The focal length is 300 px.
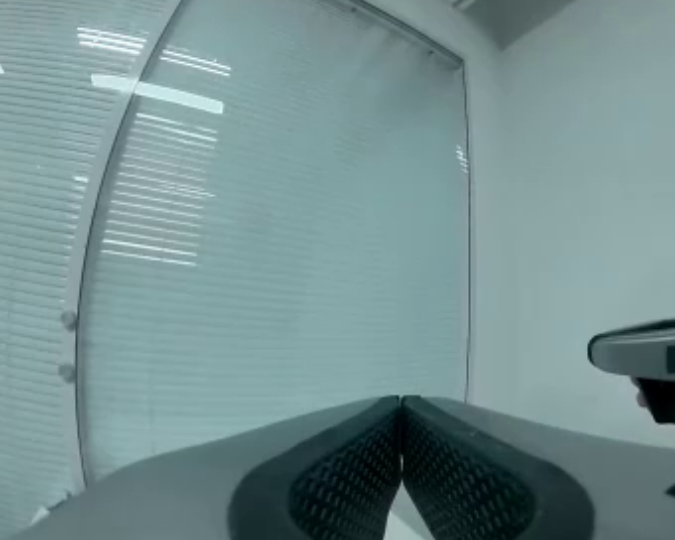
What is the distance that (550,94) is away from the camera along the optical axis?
96.8cm

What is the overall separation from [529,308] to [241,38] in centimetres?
137.6

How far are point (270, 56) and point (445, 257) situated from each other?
868 millimetres

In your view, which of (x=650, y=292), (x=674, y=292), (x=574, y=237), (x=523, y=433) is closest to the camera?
(x=523, y=433)

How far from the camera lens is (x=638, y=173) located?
25.94 inches

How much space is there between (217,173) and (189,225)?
0.147 metres

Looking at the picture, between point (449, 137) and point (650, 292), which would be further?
point (449, 137)

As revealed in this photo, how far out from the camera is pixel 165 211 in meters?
0.687

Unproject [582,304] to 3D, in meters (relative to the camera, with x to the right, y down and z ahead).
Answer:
(0.832, 0.132, 0.816)

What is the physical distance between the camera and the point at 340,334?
2.714ft

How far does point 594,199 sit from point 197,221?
1.251 meters

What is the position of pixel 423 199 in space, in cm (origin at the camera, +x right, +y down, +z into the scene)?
(29.1, -24.3, 97.4)

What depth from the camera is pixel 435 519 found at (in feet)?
0.269

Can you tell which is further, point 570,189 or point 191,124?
point 570,189

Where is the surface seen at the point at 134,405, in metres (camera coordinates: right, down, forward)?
(-0.478, 0.311, 0.625)

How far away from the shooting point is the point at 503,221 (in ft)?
3.595

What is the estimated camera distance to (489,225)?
3.493 ft

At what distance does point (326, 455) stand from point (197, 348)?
2.349 ft

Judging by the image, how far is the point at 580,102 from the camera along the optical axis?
84.7 cm

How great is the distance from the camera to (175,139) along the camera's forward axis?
700 millimetres

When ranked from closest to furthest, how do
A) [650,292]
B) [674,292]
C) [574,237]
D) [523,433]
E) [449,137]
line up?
[523,433]
[674,292]
[650,292]
[574,237]
[449,137]

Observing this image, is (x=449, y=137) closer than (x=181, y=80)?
No

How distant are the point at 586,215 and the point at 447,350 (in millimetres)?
707
